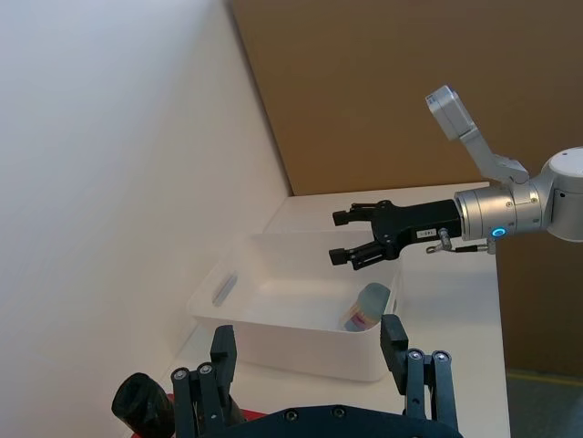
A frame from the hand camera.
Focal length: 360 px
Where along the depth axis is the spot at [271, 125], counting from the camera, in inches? 37.0
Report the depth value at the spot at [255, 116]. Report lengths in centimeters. 87.6
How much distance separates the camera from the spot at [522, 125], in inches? 27.4
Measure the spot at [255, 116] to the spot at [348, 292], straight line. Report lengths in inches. 19.3
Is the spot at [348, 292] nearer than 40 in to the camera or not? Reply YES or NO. YES
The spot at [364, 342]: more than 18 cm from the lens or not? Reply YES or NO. YES
